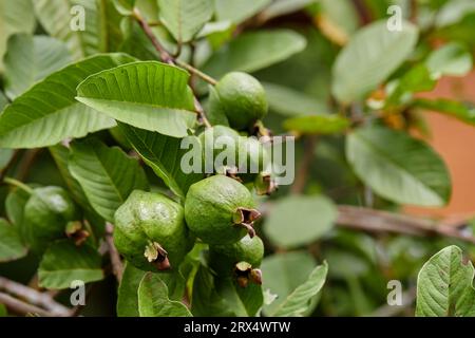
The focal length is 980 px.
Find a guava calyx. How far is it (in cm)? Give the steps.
Location: (246, 219)
Edges: (240, 207), (254, 235)
Size in the image = sqrt((254 - 240)**2 + (235 - 207)**2) = 31 px
Physical size ~ 1.9 cm
Distance from the camera = focal length * physical size / size in the image = 980 * 1.9 / 31 = 60.1 cm
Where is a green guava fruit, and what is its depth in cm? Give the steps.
Location: (151, 231)
Edges: (128, 198), (177, 267)
Size in the image = sqrt((177 - 128)**2 + (267 - 198)**2) = 85 px
Physical size ~ 5.3 cm
Distance from the camera = focal length * physical size / size in the image = 980 * 5.3 / 85 = 61.1 cm
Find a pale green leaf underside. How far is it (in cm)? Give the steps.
Location: (143, 96)
Edges: (80, 83), (193, 107)
Size in the image = sqrt((193 - 80)**2 + (107 - 83)**2) = 116 px
Physical size ~ 7.6 cm
Distance from the camera = focal length * physical size / size in the image = 980 * 7.6 / 116 = 64.2 cm
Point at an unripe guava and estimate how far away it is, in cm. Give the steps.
Location: (220, 210)
Edges: (186, 196), (252, 224)
Size in the image = sqrt((252 - 186)**2 + (224 - 196)**2) = 72 px
Physical size ~ 4.5 cm
Distance from the camera = focal length * physical size / size in the image = 980 * 4.5 / 72 = 61.2 cm
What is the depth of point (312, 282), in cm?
69.4
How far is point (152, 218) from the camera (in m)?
0.603
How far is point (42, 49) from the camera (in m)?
0.805
